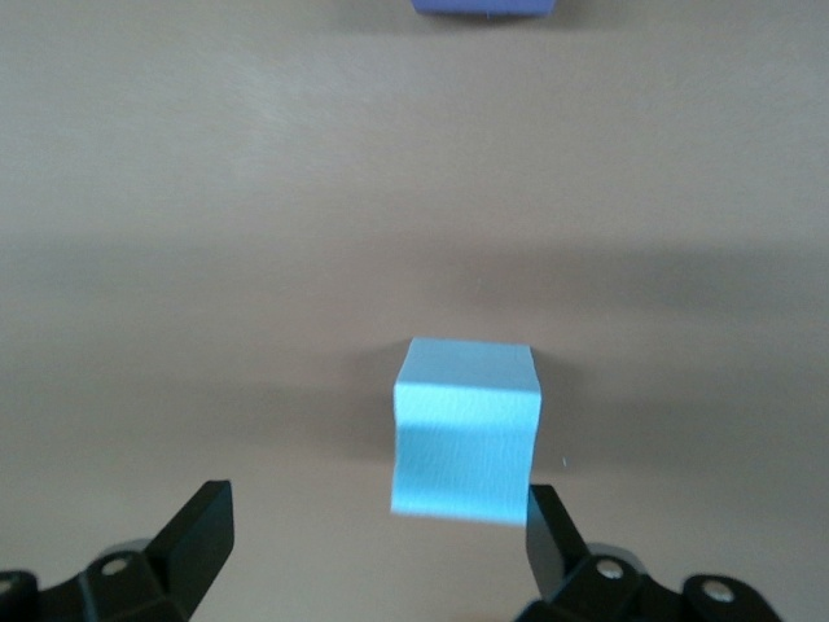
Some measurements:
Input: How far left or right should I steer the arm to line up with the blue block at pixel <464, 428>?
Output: right: 1.2 inches
